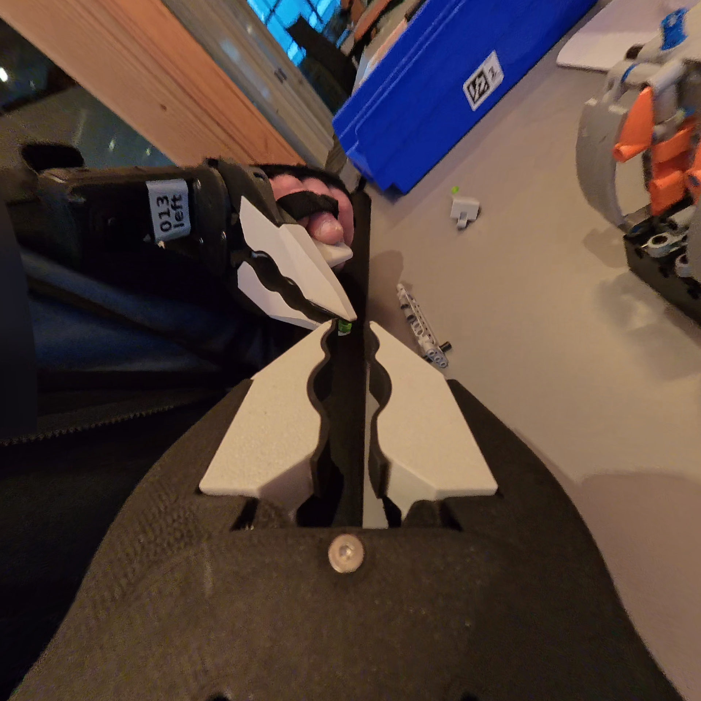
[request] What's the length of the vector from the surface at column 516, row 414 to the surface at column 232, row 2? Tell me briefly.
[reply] Estimated: 6698 millimetres.
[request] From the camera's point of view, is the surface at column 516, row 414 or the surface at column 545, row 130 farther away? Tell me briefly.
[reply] the surface at column 545, row 130
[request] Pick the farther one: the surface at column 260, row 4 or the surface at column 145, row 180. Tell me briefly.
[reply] The surface at column 260, row 4 is the farther one.
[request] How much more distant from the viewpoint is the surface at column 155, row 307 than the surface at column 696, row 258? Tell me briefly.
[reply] Approximately 180 millimetres.
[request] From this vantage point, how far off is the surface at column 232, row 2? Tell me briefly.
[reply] Looks like 4217 millimetres.
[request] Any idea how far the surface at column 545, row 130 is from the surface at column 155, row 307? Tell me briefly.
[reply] It's about 396 millimetres.
